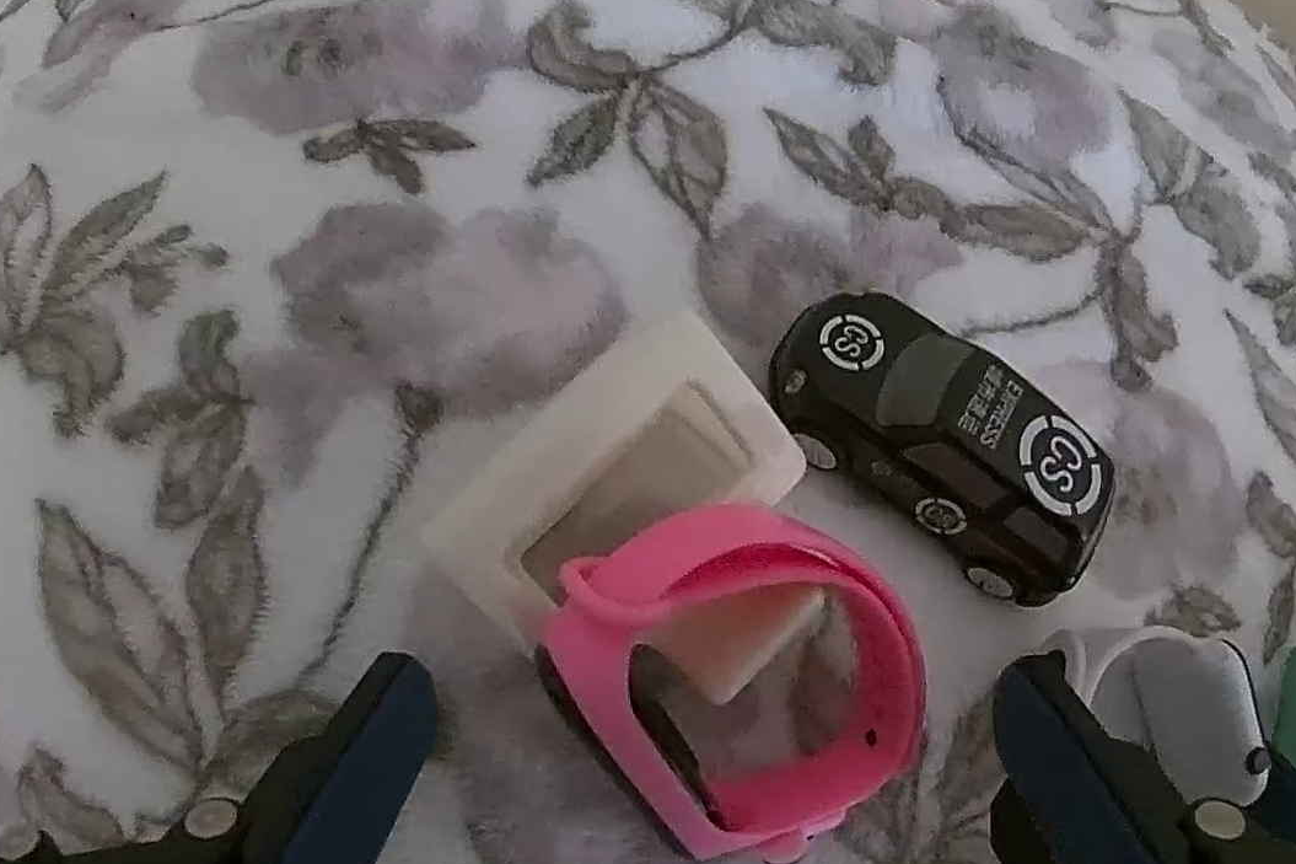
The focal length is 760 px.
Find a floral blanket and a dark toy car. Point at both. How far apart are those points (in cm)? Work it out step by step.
Floral blanket: pixel (264, 92), depth: about 13.3 cm
Dark toy car: pixel (885, 397), depth: about 12.8 cm
Offset in the image plane: about 14.8 cm
Depth offset = 13.3 - 12.8 = 0.5 cm
Distance = sqrt(offset in the image plane^2 + depth offset^2) = sqrt(14.8^2 + 0.5^2) = 14.8 cm
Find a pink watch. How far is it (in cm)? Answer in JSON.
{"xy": [708, 553], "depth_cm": 9.2}
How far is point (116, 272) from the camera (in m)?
0.119
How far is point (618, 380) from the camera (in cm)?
10.3
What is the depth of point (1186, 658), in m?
0.123
